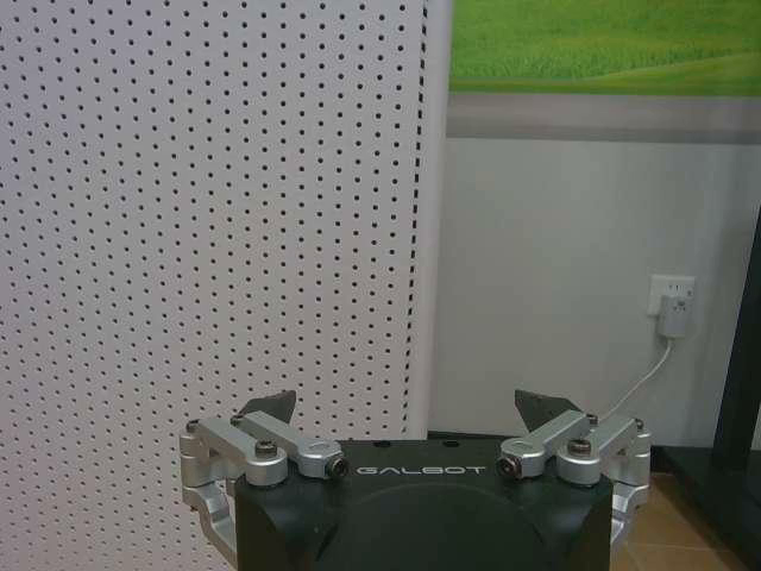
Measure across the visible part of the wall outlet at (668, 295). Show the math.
Real size ≈ 8.5 cm
Opposite edges: (649, 295), (693, 295)
Apparent size = 693 - 649 = 44 px
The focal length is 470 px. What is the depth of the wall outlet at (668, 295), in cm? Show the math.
Depth = focal length * real size / apparent size = 470 * 8.5 / 44 = 90.8 cm
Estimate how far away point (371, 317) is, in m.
0.471
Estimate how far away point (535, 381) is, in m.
1.020
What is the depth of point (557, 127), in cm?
91.6
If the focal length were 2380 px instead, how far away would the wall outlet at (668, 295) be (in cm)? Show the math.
Depth = focal length * real size / apparent size = 2380 * 8.5 / 44 = 459.8 cm
